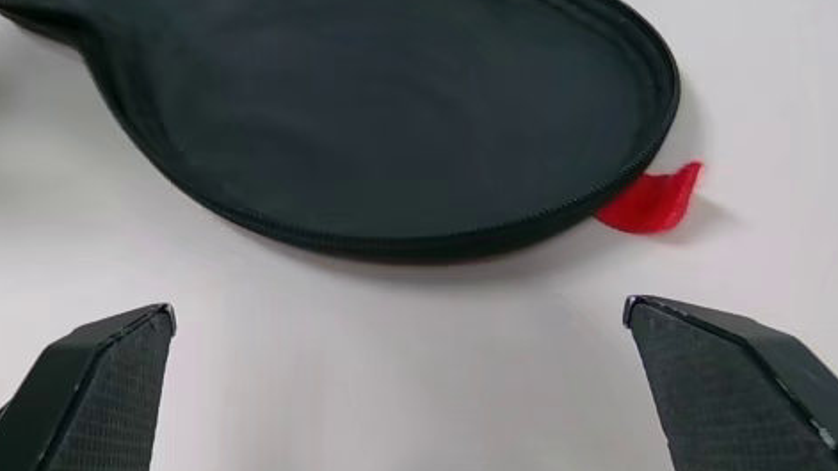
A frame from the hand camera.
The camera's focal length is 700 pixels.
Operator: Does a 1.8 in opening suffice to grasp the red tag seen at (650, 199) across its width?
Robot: Yes.
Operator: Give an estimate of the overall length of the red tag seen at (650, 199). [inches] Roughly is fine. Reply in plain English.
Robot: It measures roughly 1 in.
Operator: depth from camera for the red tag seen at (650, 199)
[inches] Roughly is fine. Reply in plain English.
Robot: About 8 in from the camera.
